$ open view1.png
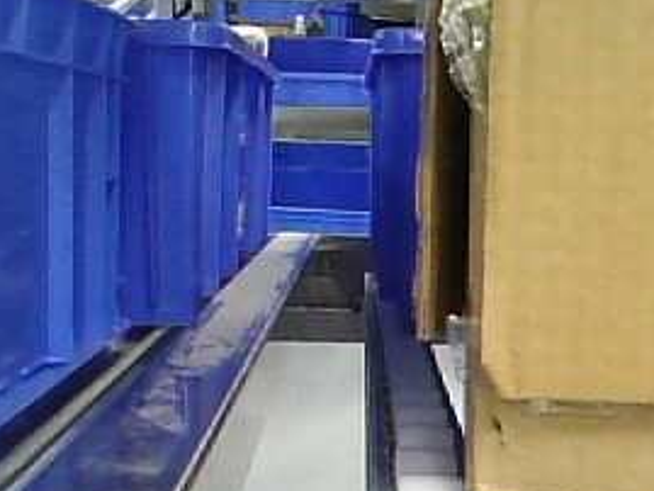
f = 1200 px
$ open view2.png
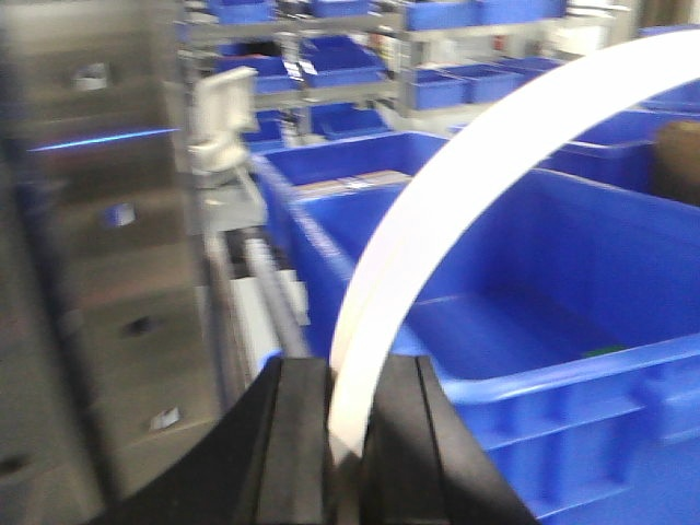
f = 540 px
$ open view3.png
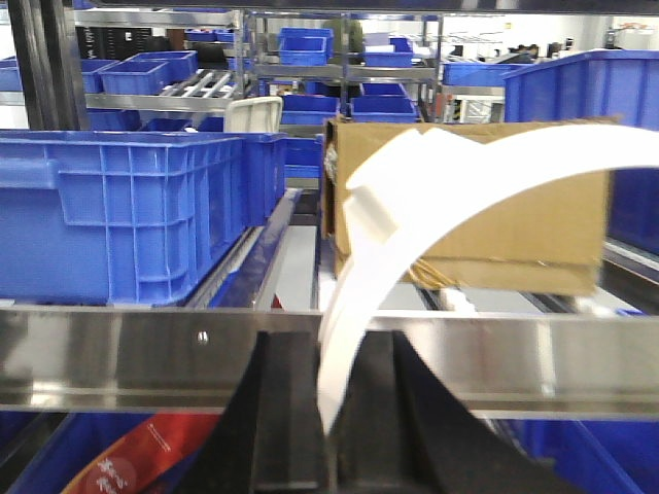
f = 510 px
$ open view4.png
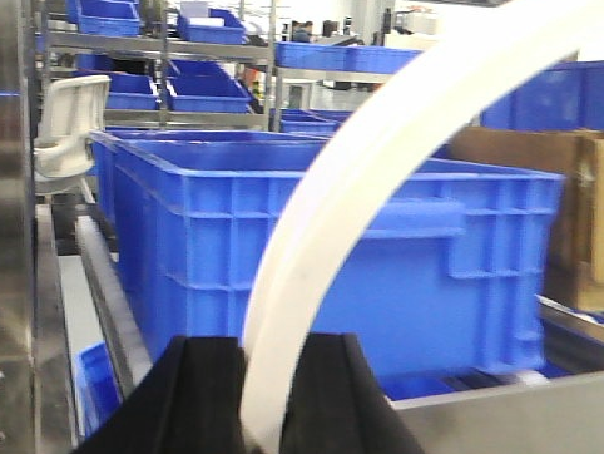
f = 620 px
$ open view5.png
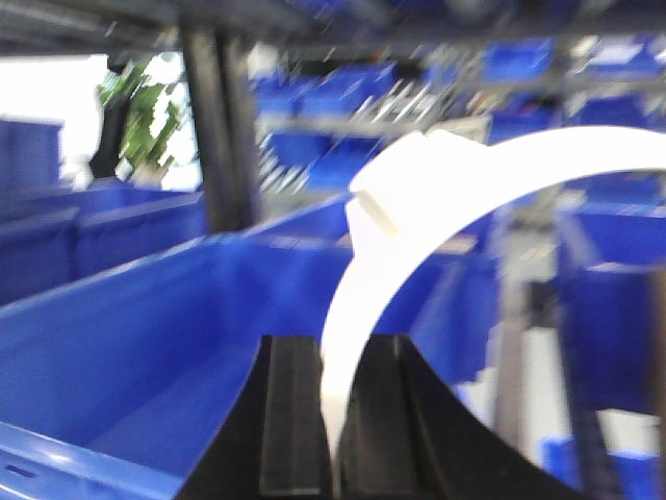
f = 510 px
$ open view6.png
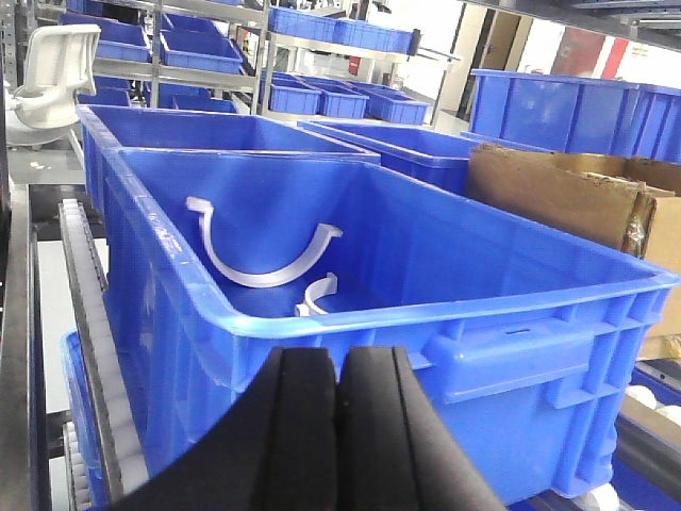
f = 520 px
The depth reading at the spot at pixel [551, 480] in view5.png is 7.0cm.
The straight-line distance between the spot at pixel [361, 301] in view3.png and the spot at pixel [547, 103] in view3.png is 113.4cm.
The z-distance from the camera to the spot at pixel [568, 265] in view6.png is 42.6cm.
